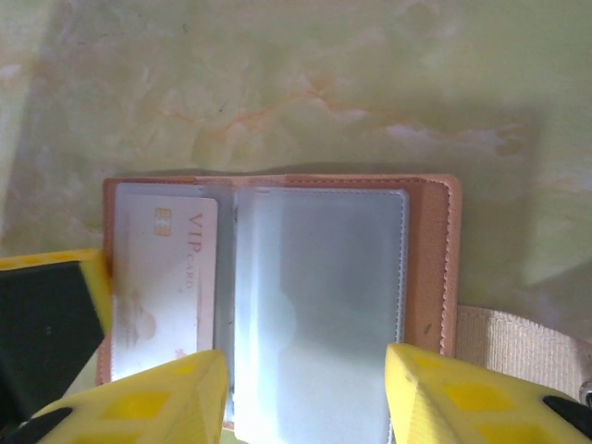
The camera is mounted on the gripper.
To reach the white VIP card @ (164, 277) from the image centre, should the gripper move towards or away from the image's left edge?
towards

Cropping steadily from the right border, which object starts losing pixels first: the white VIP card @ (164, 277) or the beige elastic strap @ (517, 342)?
the beige elastic strap

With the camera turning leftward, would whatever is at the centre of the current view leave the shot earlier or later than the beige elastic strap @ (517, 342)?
later

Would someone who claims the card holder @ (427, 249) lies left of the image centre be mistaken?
yes

